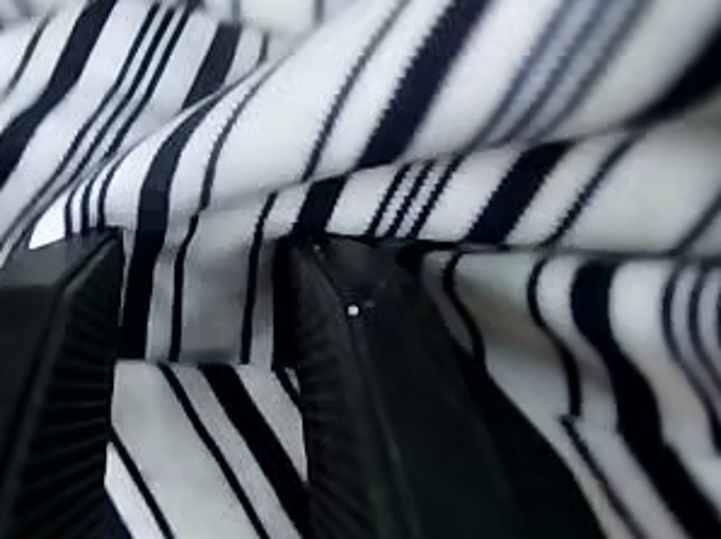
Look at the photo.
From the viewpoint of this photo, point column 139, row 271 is 93 mm away.
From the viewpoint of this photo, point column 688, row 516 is 88 mm away.
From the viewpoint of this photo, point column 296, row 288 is 86 mm away.
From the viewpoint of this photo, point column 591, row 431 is 91 mm away.
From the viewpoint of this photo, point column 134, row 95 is 98 mm away.
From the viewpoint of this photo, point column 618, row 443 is 90 mm away.
